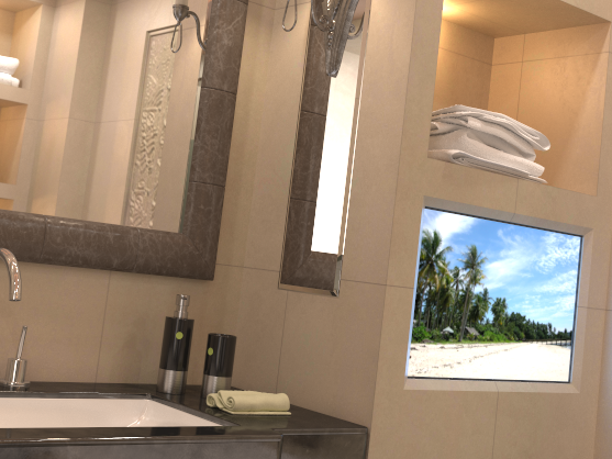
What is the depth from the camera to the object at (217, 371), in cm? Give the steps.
Opposite edges: (213, 333), (205, 401)
Physical size across the view ≈ 14.7 cm
Size in the image = √((213 - 205)² + (401 - 333)²) = 68 px
Focal length ≈ 970 px
Distance from the camera = focal length × physical size / size in the image = 970 × 14.7 / 68 = 209.7 cm
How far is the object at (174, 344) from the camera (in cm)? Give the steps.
Opposite edges: (183, 294), (169, 394)
Physical size across the view ≈ 21.7 cm
Size in the image = √((183 - 169)² + (394 - 294)²) = 101 px
Distance from the camera = focal length × physical size / size in the image = 970 × 21.7 / 101 = 208.4 cm
